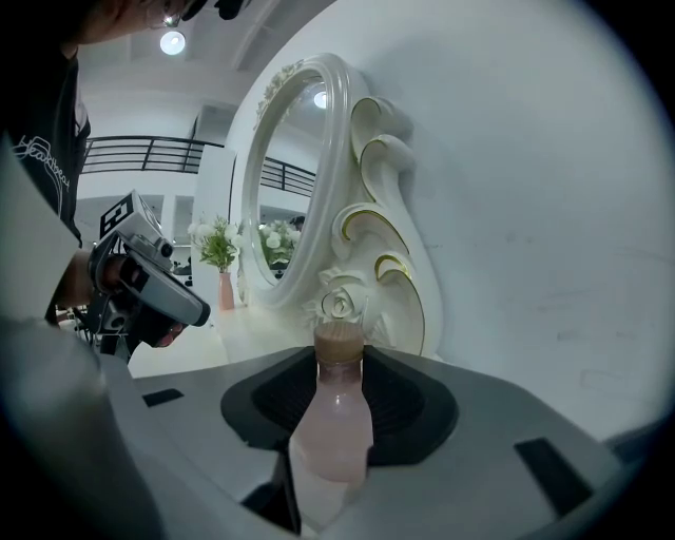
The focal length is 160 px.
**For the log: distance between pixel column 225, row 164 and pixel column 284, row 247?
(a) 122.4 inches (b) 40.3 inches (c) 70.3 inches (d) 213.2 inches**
b

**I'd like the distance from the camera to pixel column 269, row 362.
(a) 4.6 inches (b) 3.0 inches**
b

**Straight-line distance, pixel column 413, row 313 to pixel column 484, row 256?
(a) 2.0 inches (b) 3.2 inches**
b

